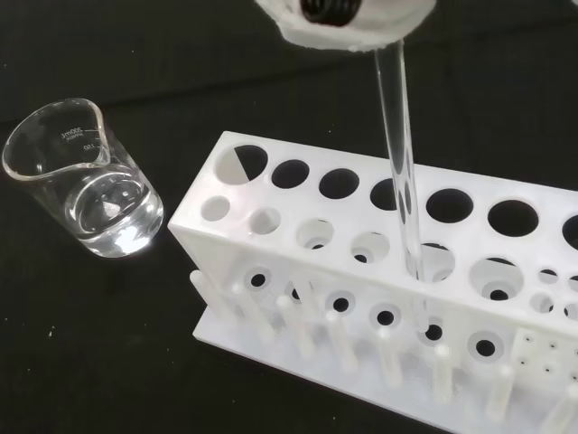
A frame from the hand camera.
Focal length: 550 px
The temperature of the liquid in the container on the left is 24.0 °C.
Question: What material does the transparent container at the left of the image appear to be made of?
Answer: Clear glass

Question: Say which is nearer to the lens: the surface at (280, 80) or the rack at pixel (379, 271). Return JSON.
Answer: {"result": "rack at pixel (379, 271)"}

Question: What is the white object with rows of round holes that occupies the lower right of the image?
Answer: A test tube rack

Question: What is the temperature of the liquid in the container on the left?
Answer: The temperature of the liquid is 24.0 °C.

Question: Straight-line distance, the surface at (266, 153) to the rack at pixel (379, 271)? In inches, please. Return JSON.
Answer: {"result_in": 4.0}

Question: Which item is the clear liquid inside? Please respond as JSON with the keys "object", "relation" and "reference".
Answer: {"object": "clear liquid", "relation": "in", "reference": "beaker"}

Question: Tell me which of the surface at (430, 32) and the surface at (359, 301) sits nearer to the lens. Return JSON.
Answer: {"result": "surface at (359, 301)"}

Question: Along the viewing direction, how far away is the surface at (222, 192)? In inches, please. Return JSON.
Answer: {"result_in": 12.0}

